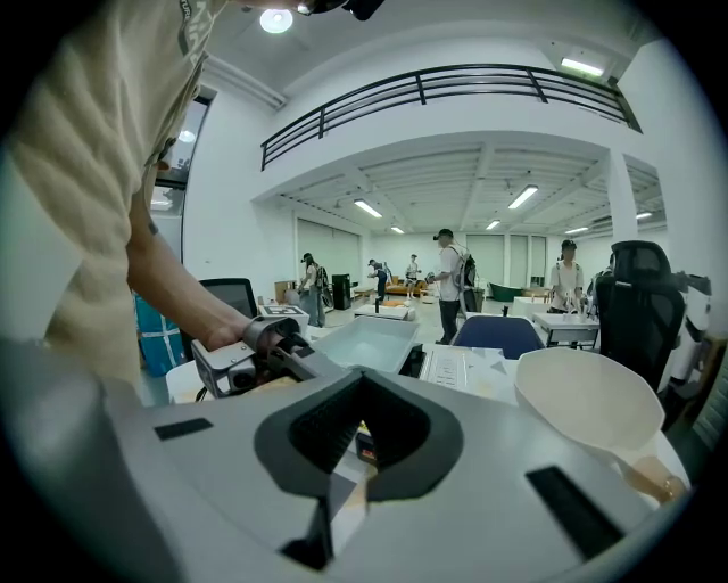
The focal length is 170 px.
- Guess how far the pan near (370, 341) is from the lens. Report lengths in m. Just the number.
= 0.391
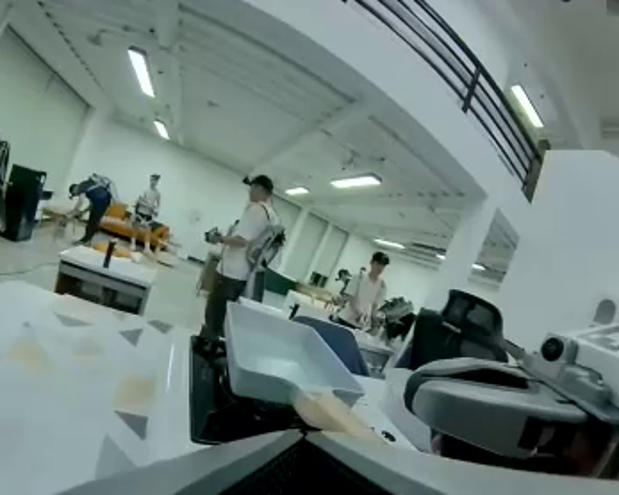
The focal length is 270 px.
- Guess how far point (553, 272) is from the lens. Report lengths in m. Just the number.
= 2.285
